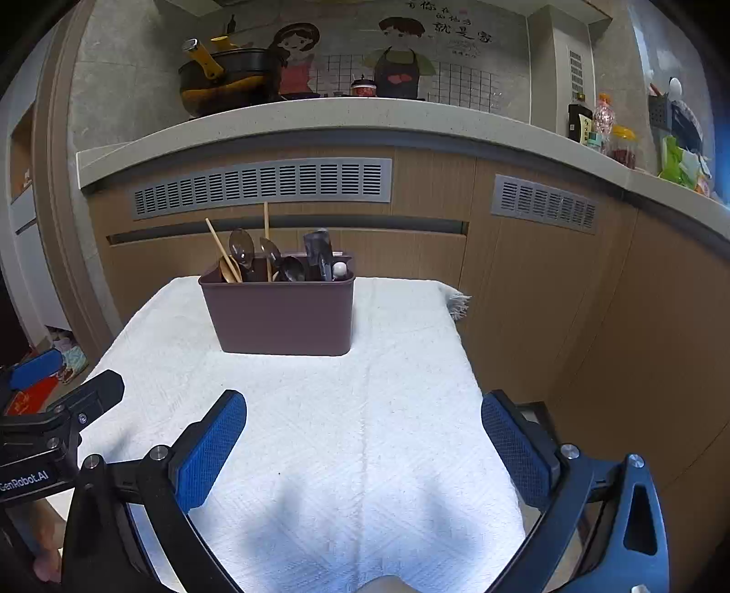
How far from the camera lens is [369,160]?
17.23 inches

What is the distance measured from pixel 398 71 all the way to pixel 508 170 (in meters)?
0.69

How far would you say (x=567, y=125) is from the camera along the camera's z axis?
61.3 centimetres

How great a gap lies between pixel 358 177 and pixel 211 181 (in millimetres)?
289

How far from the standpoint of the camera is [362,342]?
14.87 inches

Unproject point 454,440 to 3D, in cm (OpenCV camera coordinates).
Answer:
(9.0, 13.0, 24.7)

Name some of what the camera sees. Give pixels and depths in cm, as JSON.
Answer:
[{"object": "holder", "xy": [280, 314], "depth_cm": 31.7}]

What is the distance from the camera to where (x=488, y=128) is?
0.37 m

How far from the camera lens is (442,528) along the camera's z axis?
17.0cm

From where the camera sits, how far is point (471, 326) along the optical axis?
0.61 m

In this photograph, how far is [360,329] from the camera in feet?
1.32

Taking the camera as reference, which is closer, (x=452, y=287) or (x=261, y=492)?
(x=261, y=492)

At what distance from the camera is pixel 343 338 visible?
342 millimetres

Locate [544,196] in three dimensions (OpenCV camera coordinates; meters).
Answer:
(0.363, -0.227, 0.445)

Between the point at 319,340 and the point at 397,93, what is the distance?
3.094 feet

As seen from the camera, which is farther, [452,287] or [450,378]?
[452,287]

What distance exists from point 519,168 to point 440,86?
2.100 ft
